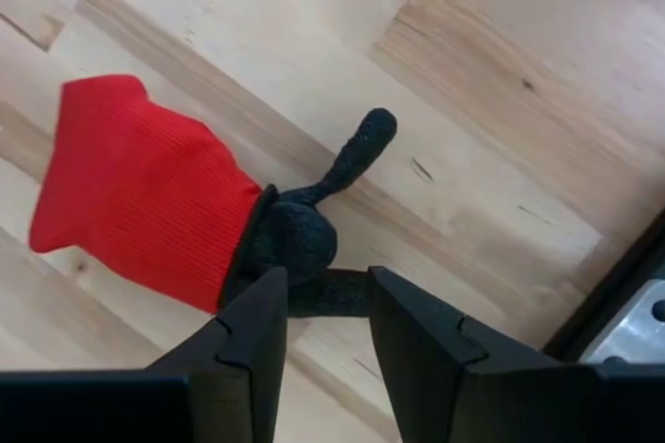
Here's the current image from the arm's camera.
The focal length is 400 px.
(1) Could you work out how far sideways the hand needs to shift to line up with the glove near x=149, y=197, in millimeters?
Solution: Estimate: 64 millimeters left.
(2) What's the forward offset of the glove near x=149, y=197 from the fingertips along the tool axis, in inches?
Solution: 1.7 inches in the pointing direction.
